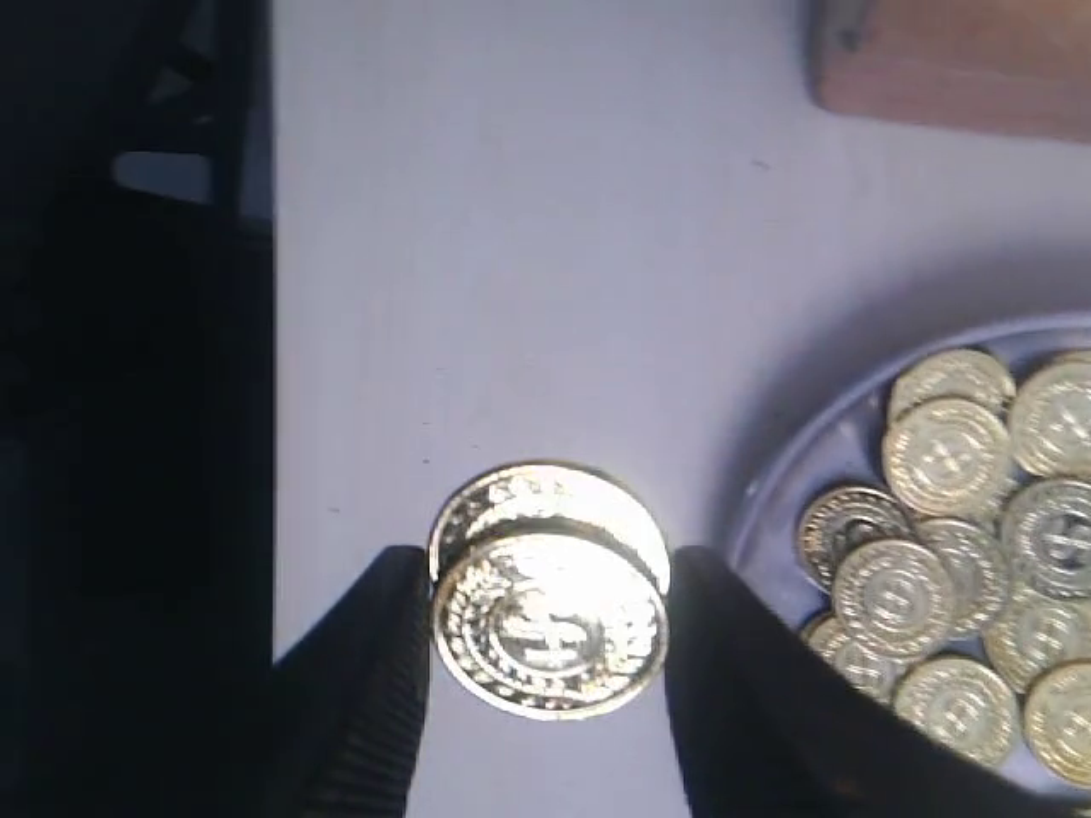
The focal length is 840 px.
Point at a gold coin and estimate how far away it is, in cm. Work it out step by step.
Position in the image: (549, 633)
Opposite edges: (433, 627), (667, 627)
Span in pixels = 667 - 433 = 234 px
True span ≈ 3.2 cm
Depth = focal length * true span / span in pixels = 840 * 3.2 / 234 = 11.5 cm
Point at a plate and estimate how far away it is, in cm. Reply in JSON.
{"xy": [776, 495], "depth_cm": 24.9}
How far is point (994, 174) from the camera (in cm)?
24.5
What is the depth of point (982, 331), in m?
0.238
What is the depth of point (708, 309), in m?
0.257
